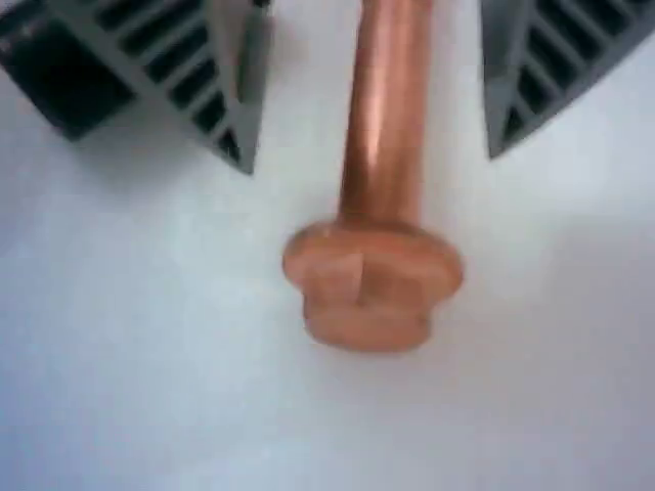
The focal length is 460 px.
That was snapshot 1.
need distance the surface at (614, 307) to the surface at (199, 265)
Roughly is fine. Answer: 6 in
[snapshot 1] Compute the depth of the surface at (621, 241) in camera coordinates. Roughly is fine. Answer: 6 in
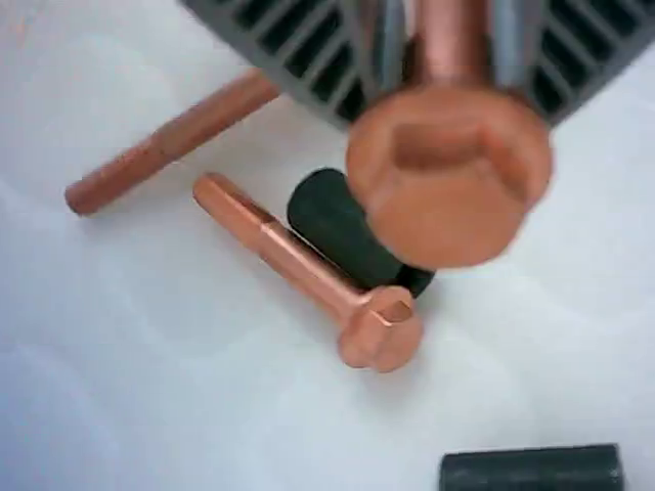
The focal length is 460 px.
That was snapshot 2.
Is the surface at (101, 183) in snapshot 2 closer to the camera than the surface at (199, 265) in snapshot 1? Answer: No
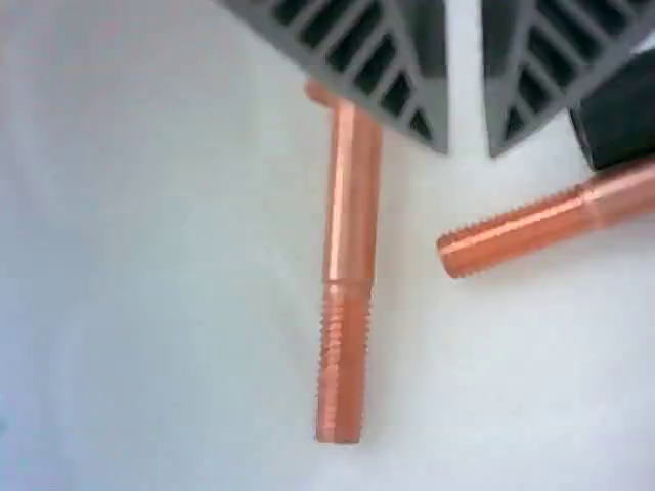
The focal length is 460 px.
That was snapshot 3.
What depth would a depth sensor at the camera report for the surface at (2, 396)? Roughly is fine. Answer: 8 in
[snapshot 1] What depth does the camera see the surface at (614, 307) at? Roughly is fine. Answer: 6 in
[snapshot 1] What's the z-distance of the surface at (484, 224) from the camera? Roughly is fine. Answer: 6 in
